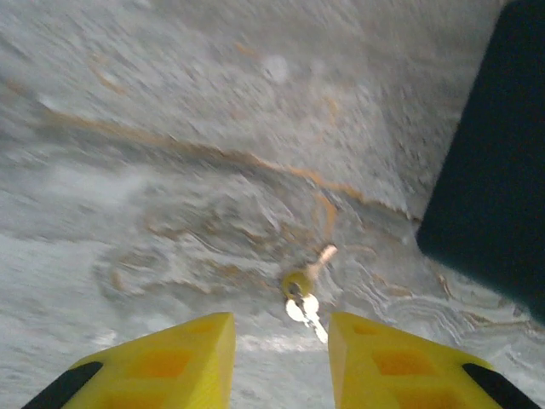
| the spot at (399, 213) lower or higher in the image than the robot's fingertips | higher |
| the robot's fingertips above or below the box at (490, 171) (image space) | below |
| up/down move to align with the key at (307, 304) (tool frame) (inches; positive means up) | -1.4 |
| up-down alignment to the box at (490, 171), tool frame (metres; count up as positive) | 0.028 |
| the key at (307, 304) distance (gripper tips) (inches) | 2.4 |
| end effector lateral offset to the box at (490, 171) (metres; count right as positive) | 0.080 |
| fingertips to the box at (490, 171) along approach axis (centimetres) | 5.3 |
